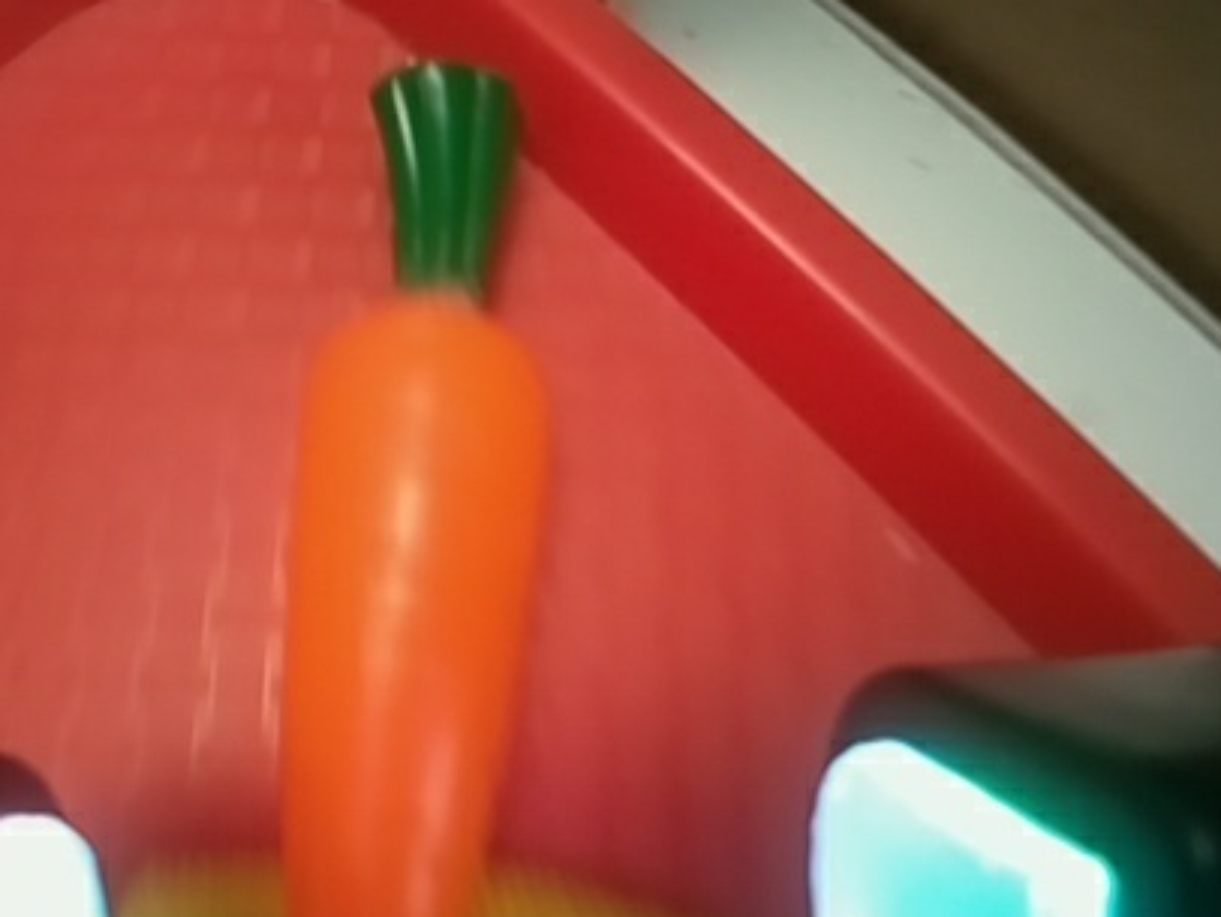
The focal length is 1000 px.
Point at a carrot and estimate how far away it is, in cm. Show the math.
Position in the image: (428, 428)
Edge pixels: (285, 606), (525, 630)
Size in pixels = √((525 - 285)² + (630 - 606)²) = 241 px
Physical size ≈ 2.6 cm
Distance from the camera = focal length · physical size / size in pixels = 1000 · 2.6 / 241 = 10.8 cm
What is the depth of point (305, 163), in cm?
14.3
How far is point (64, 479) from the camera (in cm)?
13.0
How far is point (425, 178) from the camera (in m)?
0.127
